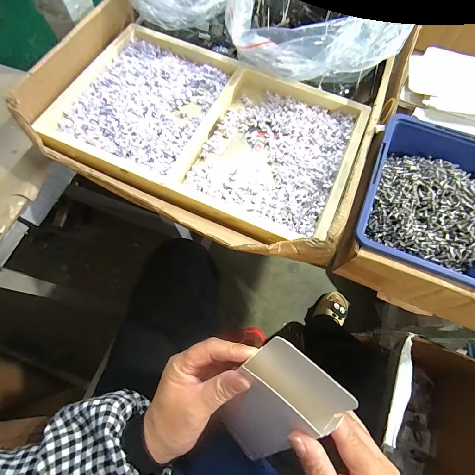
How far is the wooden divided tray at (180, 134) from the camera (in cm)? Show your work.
Opposite edges: (52, 99), (339, 202)
Real span ≈ 34.5 cm
Span in pixels = √((339 − 52)² + (202 − 99)²) = 305 px
Focal length ≈ 260 px
Distance = focal length × real span ÷ span in pixels = 260 × 34.5 ÷ 305 = 29.4 cm
